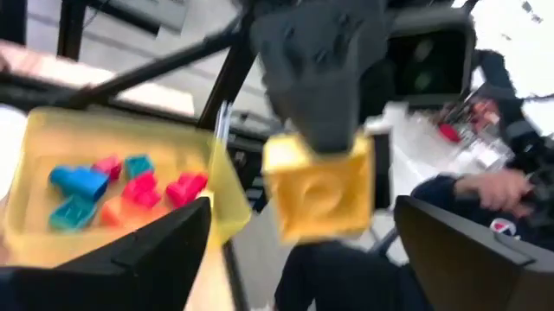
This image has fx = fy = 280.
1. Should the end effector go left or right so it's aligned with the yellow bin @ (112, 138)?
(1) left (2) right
(1) left
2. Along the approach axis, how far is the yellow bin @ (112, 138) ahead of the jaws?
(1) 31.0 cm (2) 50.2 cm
(1) 31.0 cm
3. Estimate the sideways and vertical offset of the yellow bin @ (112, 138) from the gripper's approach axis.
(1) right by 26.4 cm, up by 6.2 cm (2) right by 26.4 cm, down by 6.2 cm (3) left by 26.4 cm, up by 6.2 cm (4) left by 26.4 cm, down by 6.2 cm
(4) left by 26.4 cm, down by 6.2 cm
